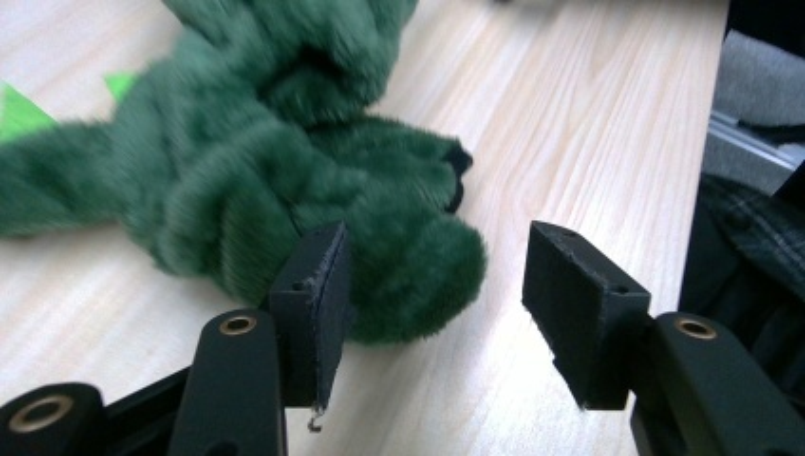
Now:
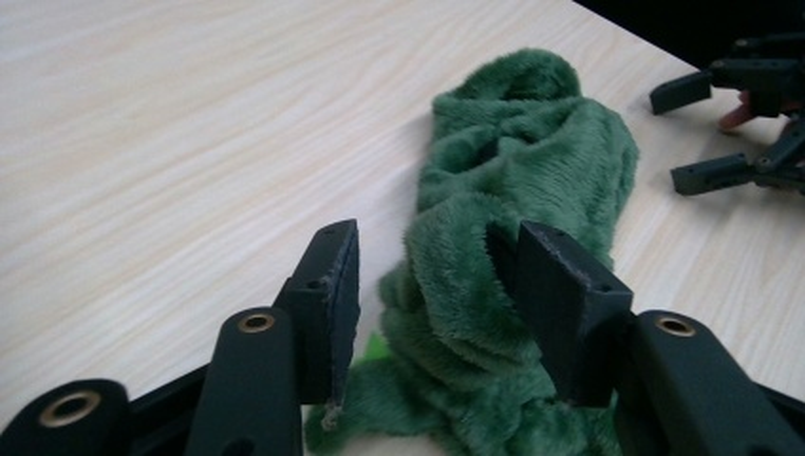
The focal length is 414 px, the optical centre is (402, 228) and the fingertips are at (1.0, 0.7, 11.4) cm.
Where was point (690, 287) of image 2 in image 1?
[512, 96]
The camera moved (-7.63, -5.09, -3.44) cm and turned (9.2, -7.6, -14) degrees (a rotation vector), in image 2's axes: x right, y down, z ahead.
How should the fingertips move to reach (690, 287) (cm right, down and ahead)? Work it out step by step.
In image 1: (512, 96)
Lens distortion: small
With the camera's turn undone = (512, 96) rotated by (-9.2, 7.6, 14) degrees = (590, 198)
Parallax in x = 590 - 690 = -100 px
Pixels from centre = 590 - 402 = 188 px
Depth = (focal length * move right - pixels from centre * move ahead) / parallax = (414 * (-7.63) - 188 * (-3.44)) / (-100) = (-3158.82 - (-646.72)) / (-100) = -2512.1 / (-100) = 25.1 cm
Right of the camera ~ 17.6 cm
Down from the camera ~ 3.7 cm
From the fingertips = (right, down, depth) - fingertips = (17.6, 3.7, 25.1) - (1.0, 0.7, 11.4) = (16.6, 3.0, 13.7) cm
Between the fingers? no
